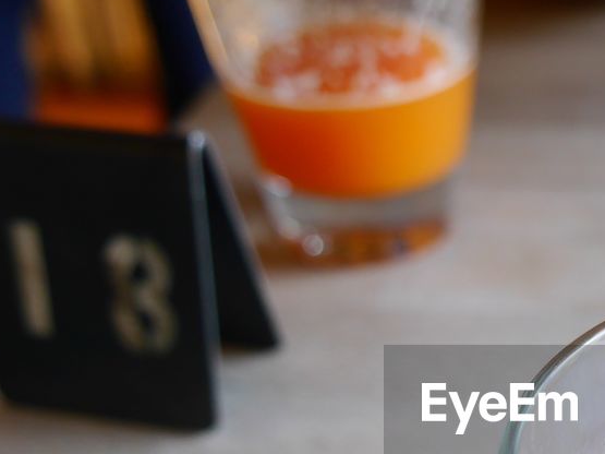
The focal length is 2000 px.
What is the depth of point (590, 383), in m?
0.369
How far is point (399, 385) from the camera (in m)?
0.503
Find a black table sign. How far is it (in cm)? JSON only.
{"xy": [108, 267], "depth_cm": 48.6}
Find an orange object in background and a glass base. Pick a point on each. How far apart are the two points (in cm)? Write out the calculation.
Orange object in background: pixel (358, 108), depth ≈ 53.5 cm
Glass base: pixel (350, 224), depth ≈ 55.3 cm
Difference across the image ≈ 3.0 cm
Depth difference = 55.3 − 53.5 = 1.8 cm
Distance = √(difference across the image² + depth difference²) = √(3.0² + 1.8²) = 3.5 cm
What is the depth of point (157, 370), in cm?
48.7
